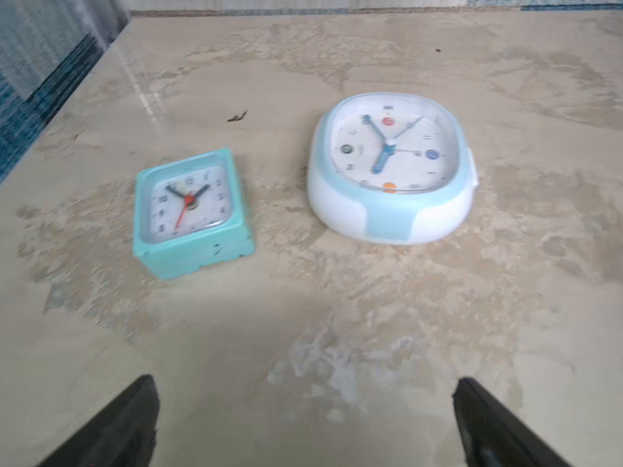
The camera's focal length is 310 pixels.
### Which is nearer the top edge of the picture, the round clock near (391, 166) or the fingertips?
The round clock near (391, 166).

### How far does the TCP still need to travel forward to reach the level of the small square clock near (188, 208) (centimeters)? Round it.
9 cm.

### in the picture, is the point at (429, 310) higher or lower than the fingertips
Higher.

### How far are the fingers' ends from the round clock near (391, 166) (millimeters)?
120 mm.

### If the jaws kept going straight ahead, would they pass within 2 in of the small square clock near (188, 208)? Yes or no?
No.

